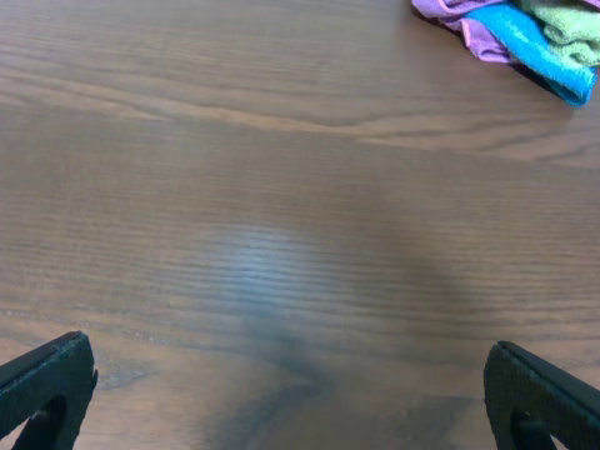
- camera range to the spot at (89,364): 93 millimetres
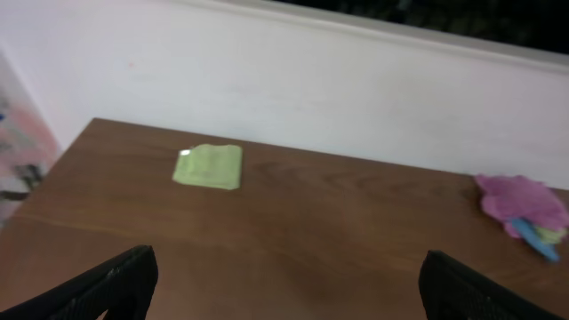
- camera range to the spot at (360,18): 704 millimetres
